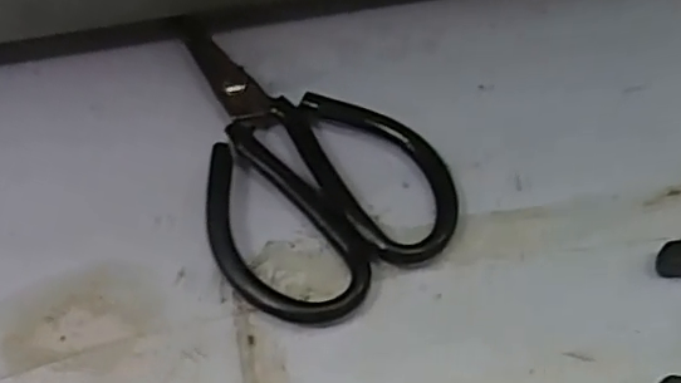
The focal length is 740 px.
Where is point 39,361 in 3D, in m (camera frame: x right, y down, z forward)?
(-0.115, 0.065, 0.284)

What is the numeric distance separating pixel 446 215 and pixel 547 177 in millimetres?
50

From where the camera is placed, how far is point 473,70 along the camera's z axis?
35.3 cm

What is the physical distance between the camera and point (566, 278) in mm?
291

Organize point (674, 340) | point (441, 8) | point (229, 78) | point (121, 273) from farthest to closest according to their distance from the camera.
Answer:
point (441, 8), point (229, 78), point (121, 273), point (674, 340)

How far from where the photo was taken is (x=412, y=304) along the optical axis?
0.290 meters

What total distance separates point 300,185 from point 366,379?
8.6 centimetres

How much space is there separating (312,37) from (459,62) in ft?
0.239

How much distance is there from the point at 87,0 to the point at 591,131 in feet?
0.762

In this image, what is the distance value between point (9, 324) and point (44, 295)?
17 mm

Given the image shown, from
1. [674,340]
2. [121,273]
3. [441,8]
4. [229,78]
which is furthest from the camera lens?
[441,8]

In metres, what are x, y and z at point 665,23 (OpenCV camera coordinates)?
(0.160, -0.083, 0.362)

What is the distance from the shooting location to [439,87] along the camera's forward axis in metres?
0.348

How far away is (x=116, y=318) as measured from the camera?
29.3 cm

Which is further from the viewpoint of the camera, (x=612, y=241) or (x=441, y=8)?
(x=441, y=8)

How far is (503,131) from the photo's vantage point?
13.10 inches

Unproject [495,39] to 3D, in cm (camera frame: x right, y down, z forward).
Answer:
(7.6, -7.5, 36.3)

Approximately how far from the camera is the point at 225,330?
286 mm

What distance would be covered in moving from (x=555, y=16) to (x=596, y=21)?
20 millimetres

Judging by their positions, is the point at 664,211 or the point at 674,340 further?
the point at 664,211

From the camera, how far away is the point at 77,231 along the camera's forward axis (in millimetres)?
316

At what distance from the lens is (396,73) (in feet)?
1.158

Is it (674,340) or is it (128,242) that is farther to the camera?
(128,242)
